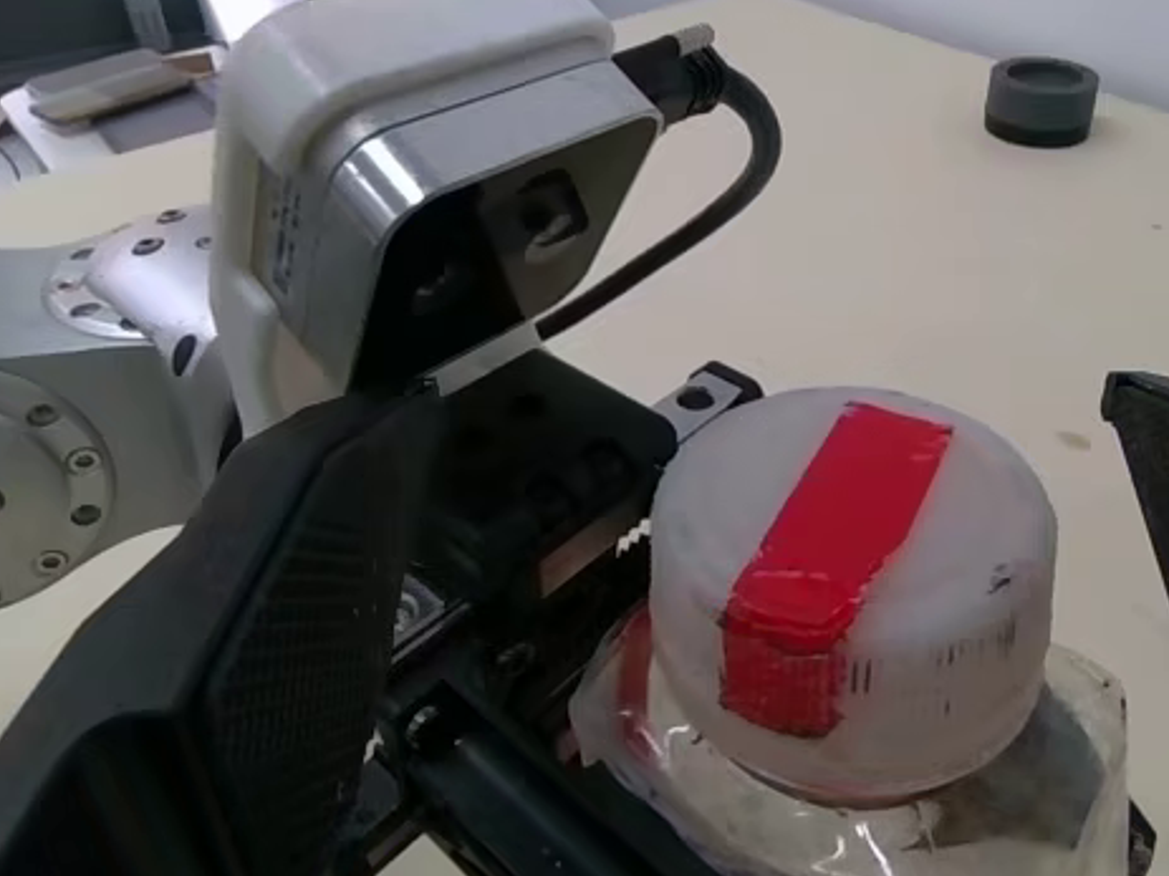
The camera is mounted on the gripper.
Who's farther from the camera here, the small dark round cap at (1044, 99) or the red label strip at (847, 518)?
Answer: small dark round cap
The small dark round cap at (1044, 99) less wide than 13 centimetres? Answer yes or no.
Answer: yes
